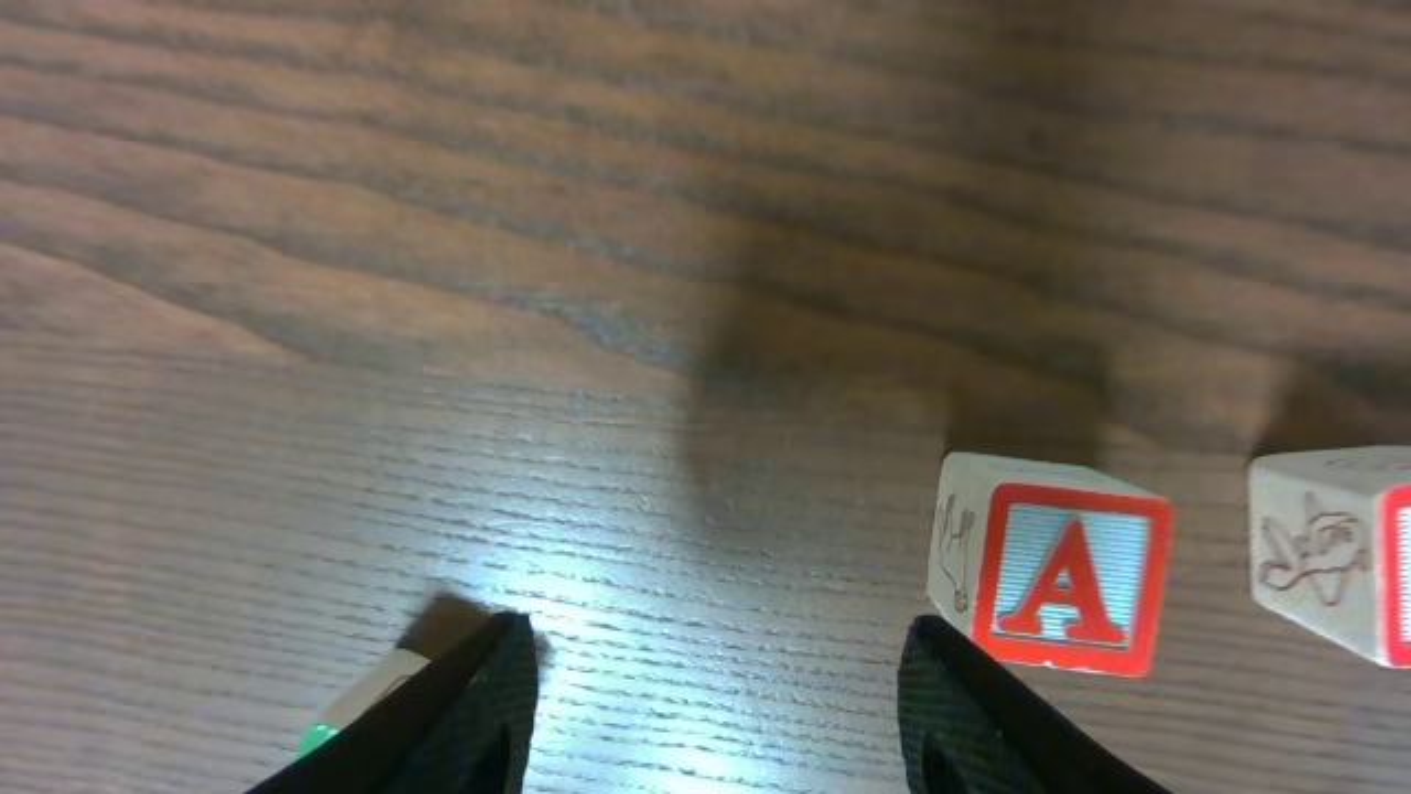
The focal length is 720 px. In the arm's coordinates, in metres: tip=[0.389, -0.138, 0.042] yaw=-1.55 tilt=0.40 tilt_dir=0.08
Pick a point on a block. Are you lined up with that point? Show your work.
Block: pixel (1050, 537)
Spot straight below the gripper: (711, 545)
Error right in the picture ≈ 0.053 m
Error up in the picture ≈ 0.011 m
Picture right, in the arm's axes = (cos(yaw), sin(yaw)) = (cos(-1.55), sin(-1.55)) = (0.021, -1.000)
Picture up, in the arm's axes = (-sin(yaw), cos(yaw)) = (1.000, 0.021)
Move = error right × picture right + error up × picture up = 0.053 × (0.021, -1.000) + 0.011 × (1.000, 0.021) = (0.012, -0.053) m
New position = tip + move = (0.389, -0.138) + (0.012, -0.053) = (0.401, -0.191) m
Distance to move = √(0.012² + (-0.053)²) = 0.054 m
Lined up (within 0.02 m)? 0.054 ≥ 0.02, so no
